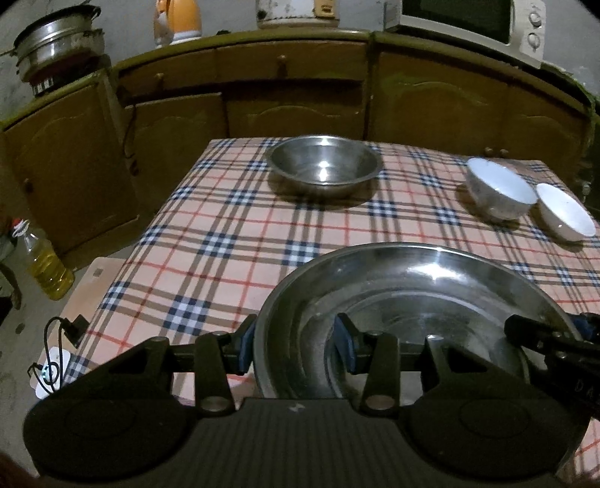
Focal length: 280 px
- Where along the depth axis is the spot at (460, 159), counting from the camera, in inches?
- approx. 20.2 inches
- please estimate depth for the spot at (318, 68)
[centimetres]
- approx. 56.3 centimetres
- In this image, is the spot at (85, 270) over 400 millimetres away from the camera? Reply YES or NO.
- YES
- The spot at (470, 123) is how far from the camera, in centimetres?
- approx. 58.8 centimetres
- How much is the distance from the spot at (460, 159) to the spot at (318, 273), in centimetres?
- approx. 52.4 centimetres
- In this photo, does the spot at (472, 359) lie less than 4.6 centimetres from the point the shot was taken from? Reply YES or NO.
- NO
